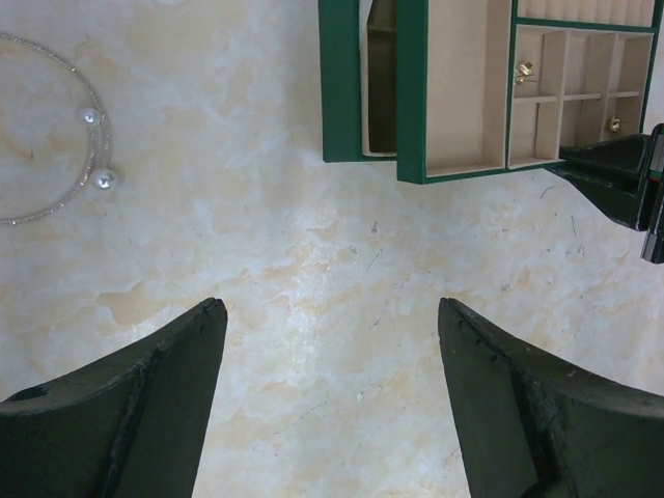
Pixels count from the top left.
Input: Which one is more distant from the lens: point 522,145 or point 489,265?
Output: Point 489,265
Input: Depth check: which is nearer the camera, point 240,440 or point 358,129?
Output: Point 358,129
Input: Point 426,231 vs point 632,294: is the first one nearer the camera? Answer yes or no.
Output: Yes
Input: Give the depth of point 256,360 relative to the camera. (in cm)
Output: 34.3 centimeters
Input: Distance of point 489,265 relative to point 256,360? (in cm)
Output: 22.8 centimeters
